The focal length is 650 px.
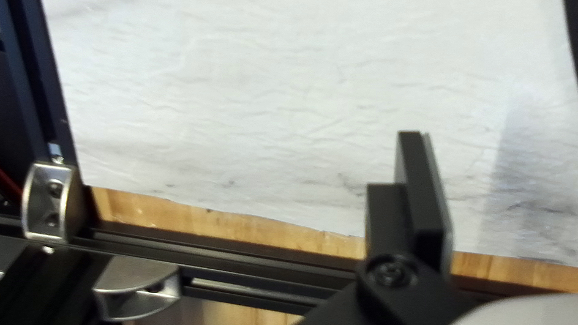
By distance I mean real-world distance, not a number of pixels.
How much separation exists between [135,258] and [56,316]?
0.039 meters

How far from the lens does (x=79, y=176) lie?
0.292 m

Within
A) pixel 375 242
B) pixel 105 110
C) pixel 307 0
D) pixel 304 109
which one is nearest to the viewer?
pixel 375 242

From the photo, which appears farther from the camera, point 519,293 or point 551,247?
point 519,293

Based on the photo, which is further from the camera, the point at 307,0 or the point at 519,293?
the point at 519,293

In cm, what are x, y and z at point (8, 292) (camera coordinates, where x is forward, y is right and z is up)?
(27.2, -11.3, -5.3)

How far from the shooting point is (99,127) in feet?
0.863

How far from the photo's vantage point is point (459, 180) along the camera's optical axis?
23.7 cm

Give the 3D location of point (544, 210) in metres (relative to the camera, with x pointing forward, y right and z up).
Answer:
(0.236, 0.096, -0.018)

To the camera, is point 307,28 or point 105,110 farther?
point 105,110

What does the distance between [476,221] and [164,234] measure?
13.9 centimetres

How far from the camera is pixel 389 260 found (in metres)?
0.109

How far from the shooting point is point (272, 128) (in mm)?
244

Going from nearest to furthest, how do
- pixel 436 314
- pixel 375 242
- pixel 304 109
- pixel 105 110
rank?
1. pixel 436 314
2. pixel 375 242
3. pixel 304 109
4. pixel 105 110

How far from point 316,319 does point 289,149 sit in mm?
145

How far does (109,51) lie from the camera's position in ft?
0.789

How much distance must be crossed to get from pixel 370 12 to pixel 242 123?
6.7 centimetres

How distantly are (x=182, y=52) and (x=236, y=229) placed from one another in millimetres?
91

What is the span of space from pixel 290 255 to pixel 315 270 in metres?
0.013

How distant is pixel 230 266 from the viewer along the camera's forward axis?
282 mm

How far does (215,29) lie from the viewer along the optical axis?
0.225 m

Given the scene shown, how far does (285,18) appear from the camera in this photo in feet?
0.708

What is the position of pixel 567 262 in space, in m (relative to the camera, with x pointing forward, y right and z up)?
(0.248, 0.110, -0.040)
